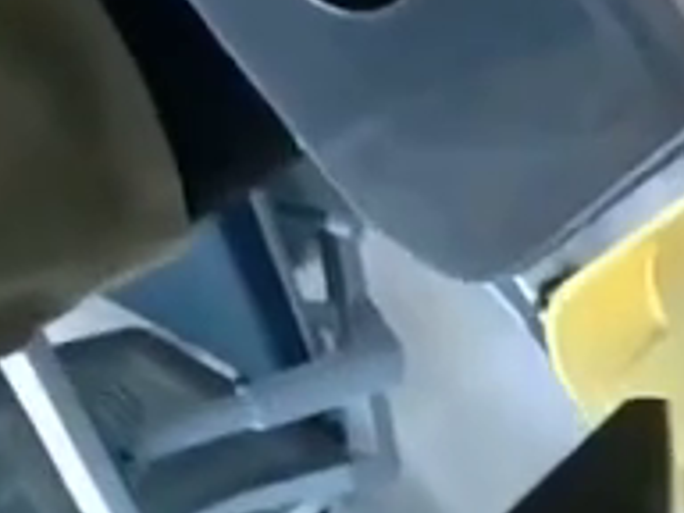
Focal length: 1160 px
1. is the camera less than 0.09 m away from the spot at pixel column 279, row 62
no
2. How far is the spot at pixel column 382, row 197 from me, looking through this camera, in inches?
6.0 in
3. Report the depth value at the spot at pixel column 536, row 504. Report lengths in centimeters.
8.1 cm
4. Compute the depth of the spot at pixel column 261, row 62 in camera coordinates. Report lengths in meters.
0.157 m
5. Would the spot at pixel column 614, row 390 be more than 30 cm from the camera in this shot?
no
